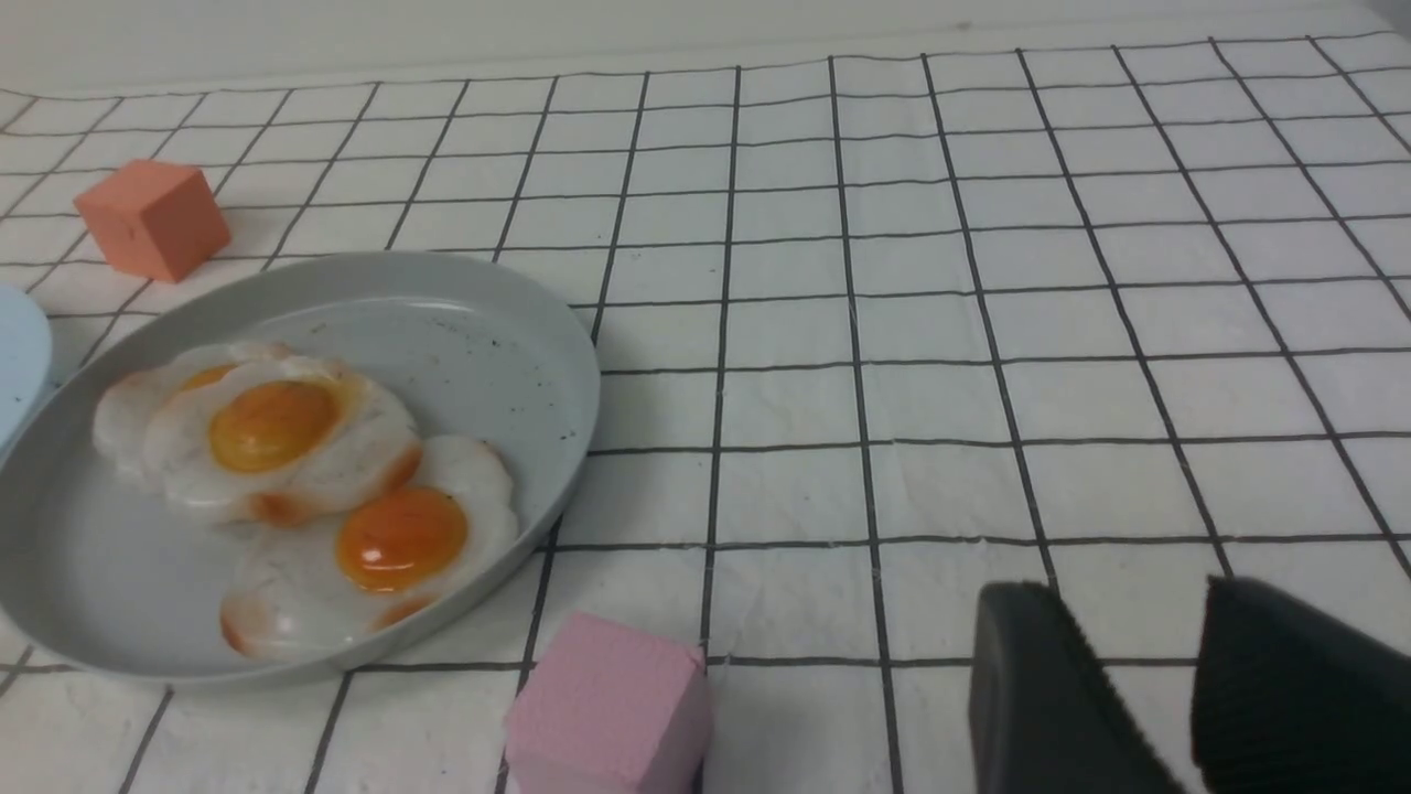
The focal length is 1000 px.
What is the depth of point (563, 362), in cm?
35.2
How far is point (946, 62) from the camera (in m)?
0.515
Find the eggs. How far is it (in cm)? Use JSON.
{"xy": [277, 424], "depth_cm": 31.3}
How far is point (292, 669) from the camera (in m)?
0.253
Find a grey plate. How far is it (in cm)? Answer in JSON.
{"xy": [484, 331], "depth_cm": 37.5}
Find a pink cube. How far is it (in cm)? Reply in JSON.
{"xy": [612, 706], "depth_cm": 22.0}
